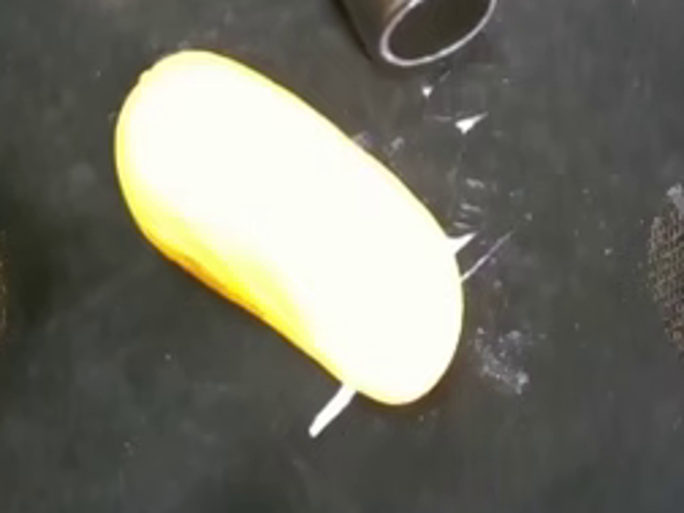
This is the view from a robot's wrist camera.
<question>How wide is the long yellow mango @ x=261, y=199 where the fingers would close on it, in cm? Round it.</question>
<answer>6 centimetres</answer>
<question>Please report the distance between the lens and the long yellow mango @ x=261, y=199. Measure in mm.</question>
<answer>236 millimetres</answer>
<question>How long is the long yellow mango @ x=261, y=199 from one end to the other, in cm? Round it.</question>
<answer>12 centimetres</answer>
